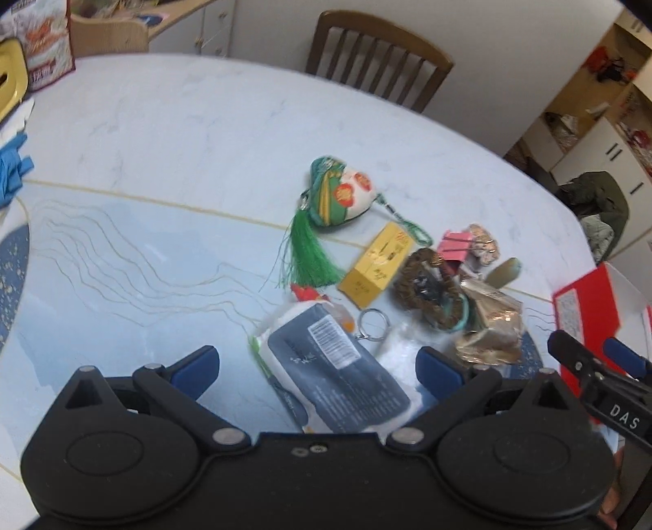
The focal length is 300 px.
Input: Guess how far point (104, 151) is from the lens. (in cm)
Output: 25.9 centimetres.
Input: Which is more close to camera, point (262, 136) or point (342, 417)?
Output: Point (342, 417).
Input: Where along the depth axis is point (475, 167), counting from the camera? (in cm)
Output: 42.9 centimetres.
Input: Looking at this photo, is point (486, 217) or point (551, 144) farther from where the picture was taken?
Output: Point (551, 144).
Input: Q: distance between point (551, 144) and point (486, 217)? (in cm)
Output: 264.9 centimetres.
